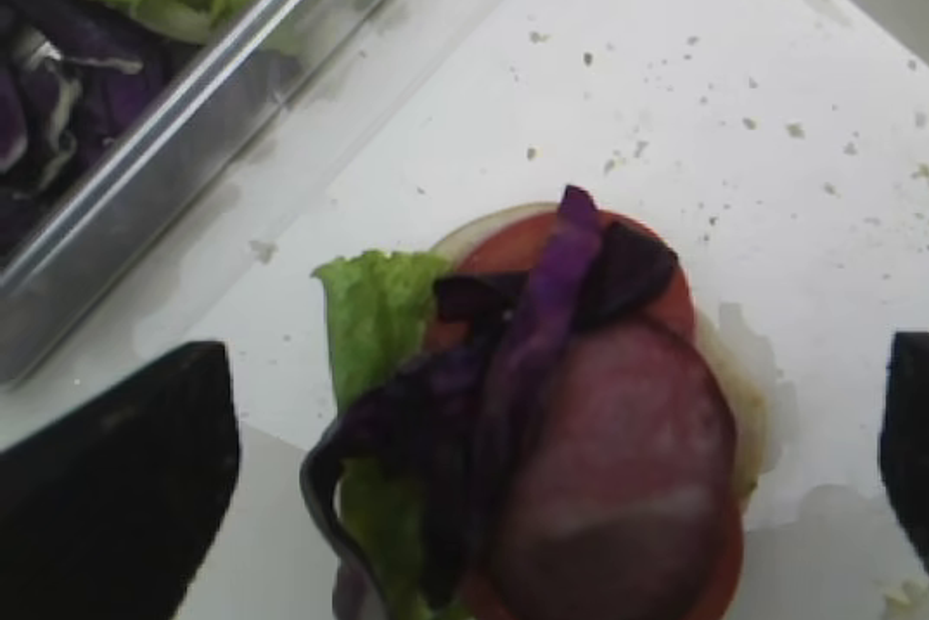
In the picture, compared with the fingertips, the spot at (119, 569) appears lower.
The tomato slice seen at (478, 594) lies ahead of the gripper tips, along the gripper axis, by 2.3 centimetres.
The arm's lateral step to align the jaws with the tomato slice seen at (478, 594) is 1.6 centimetres to the left.
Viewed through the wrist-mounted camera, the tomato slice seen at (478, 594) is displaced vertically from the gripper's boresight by 6.1 centimetres down.
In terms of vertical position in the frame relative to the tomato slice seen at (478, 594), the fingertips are further up.
